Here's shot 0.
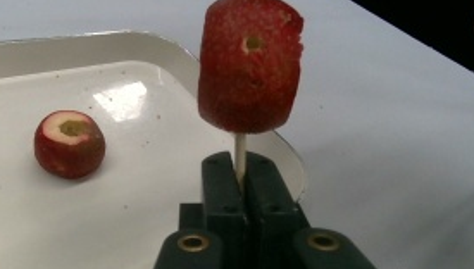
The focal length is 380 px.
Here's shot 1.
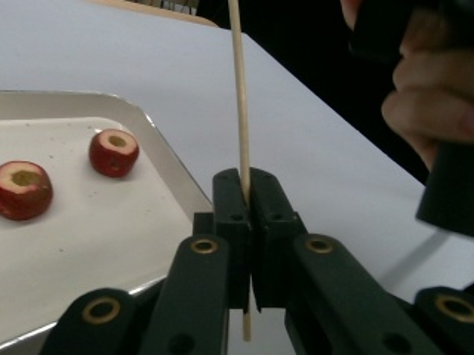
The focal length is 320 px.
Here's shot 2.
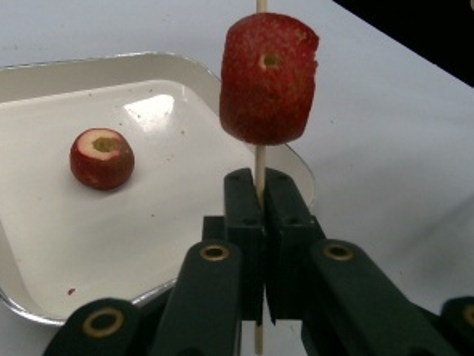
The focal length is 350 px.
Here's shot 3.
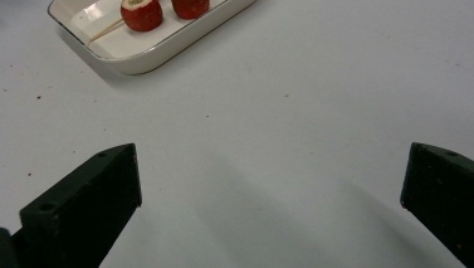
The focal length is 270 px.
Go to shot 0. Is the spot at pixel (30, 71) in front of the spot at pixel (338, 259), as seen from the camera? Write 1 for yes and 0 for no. 0
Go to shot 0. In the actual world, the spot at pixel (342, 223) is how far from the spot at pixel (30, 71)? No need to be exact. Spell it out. eighteen centimetres
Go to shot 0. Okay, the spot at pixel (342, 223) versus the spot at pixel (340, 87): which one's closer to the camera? the spot at pixel (342, 223)
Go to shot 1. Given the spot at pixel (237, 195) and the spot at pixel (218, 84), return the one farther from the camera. the spot at pixel (218, 84)
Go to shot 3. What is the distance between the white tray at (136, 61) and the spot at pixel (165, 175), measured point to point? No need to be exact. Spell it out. eight centimetres
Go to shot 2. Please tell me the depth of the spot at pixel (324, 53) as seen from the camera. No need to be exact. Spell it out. thirty-six centimetres
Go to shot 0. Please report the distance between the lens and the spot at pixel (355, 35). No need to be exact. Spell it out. forty-one centimetres
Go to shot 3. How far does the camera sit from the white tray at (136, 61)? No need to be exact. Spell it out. eighteen centimetres
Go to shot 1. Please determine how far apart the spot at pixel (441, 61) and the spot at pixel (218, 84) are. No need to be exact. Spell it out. twenty-nine centimetres
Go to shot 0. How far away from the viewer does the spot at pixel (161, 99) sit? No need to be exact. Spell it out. twenty-two centimetres
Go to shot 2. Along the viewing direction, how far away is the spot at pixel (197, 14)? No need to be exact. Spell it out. thirty-four centimetres
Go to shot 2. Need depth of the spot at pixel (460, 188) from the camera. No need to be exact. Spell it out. twenty-five centimetres
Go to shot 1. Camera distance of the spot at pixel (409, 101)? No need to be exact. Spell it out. twelve centimetres
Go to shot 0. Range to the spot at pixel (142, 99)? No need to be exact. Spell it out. twenty-one centimetres
